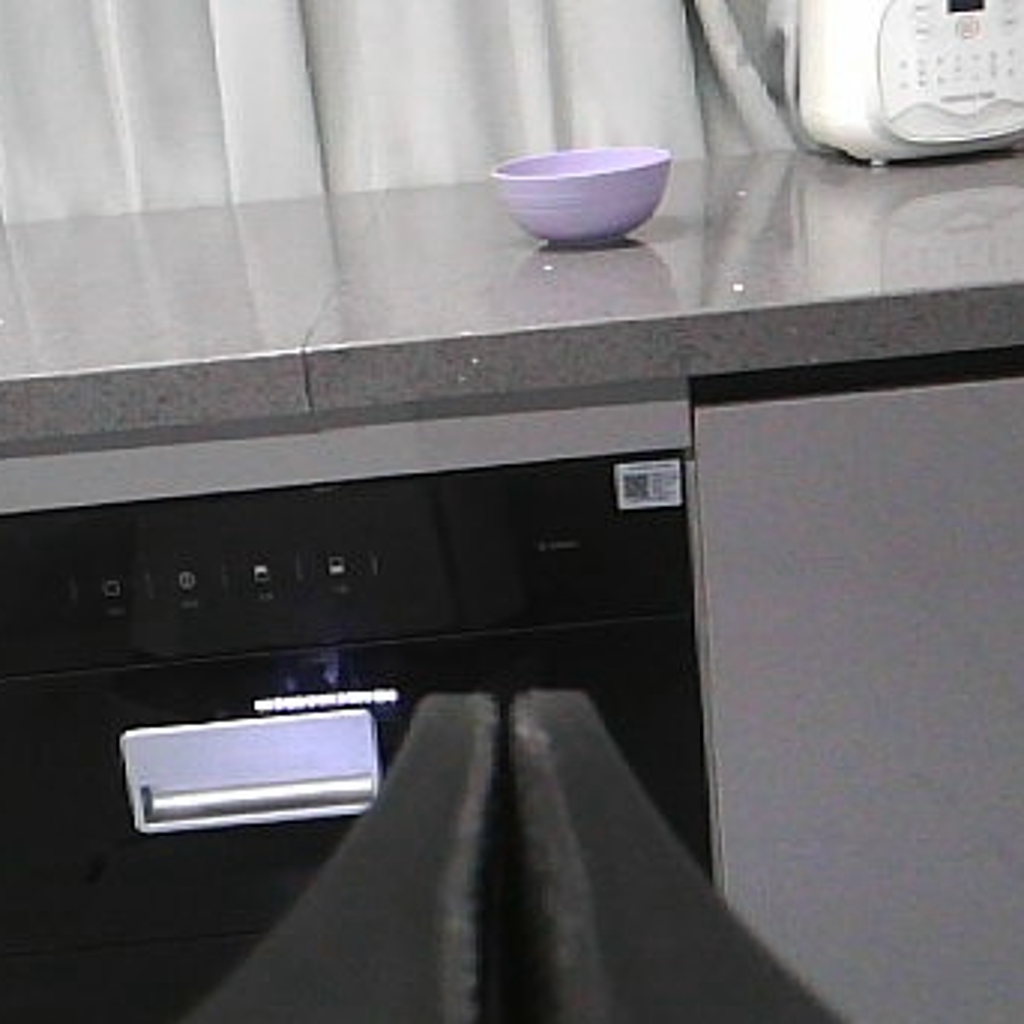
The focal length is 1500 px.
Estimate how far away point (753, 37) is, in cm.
148.8
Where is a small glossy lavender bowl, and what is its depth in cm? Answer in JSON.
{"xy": [573, 196], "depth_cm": 105.8}
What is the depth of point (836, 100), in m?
1.325
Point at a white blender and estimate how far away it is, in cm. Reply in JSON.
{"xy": [923, 13], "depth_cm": 124.8}
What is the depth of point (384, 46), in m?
1.483
